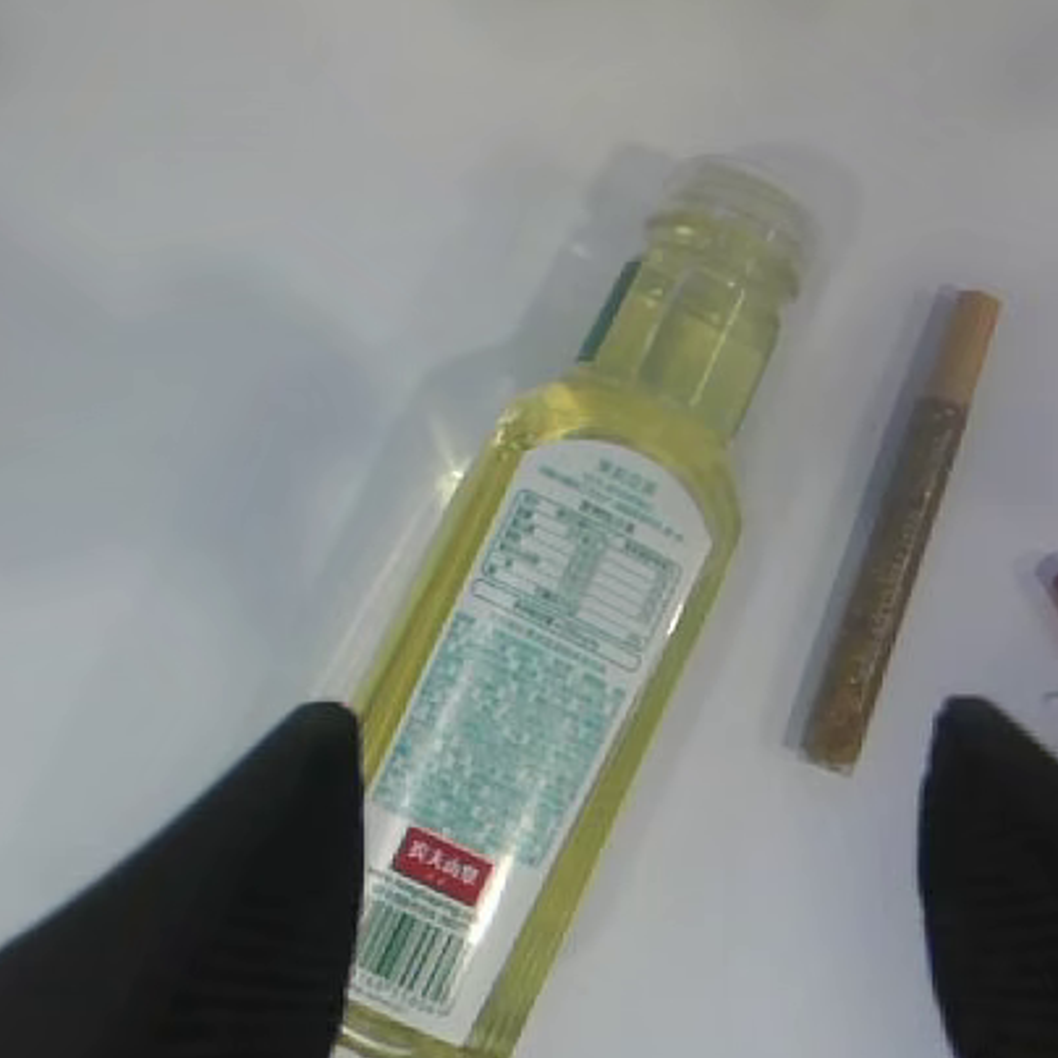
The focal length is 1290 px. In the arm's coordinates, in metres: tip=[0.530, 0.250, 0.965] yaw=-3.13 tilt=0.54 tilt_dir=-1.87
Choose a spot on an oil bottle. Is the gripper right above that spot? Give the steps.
Oil bottle: pixel (572, 703)
Spot straight below the gripper: (510, 706)
Gap right in the picture ≈ 0.012 m
Gap up in the picture ≈ 0.001 m
Picture right, in the arm's axes = (cos(yaw), sin(yaw)) = (cos(-3.13), sin(-3.13)) = (-1.000, -0.012)
Picture up, in the arm's axes = (-sin(yaw), cos(yaw)) = (0.012, -1.000)
Move = gap right × picture right + gap up × picture up = 0.012 × (-1.000, -0.012) + 0.001 × (0.012, -1.000) = (-0.012, -0.001) m
Target = tip + move = (0.530, 0.250) + (-0.012, -0.001) = (0.518, 0.249) m
Distance to move = √((-0.012)² + (-0.001)²) = 0.012 m
Lined up (within 0.02 m)? 0.012 < 0.02, so yes
